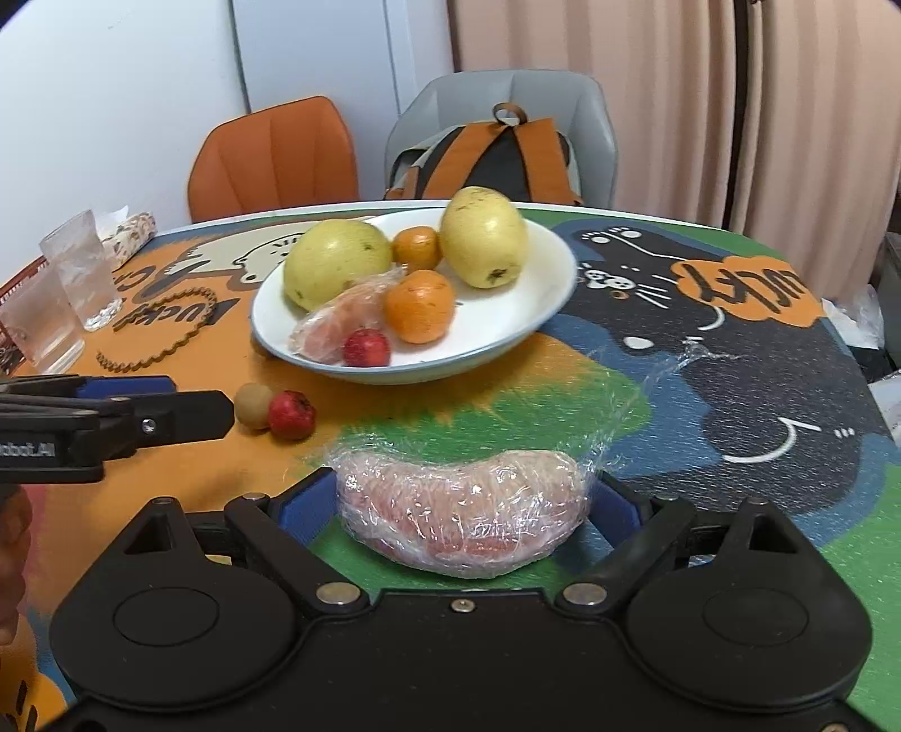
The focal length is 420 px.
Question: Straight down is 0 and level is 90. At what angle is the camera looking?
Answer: about 50 deg

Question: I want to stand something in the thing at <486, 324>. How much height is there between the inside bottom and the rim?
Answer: about 1.3 inches

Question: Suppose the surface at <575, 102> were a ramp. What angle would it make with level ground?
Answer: about 55 deg

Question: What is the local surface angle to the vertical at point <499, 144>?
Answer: about 56 deg

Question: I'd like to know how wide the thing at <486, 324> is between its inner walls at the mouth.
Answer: about 7.4 inches

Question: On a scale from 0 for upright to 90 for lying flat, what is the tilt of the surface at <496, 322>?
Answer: about 82 deg

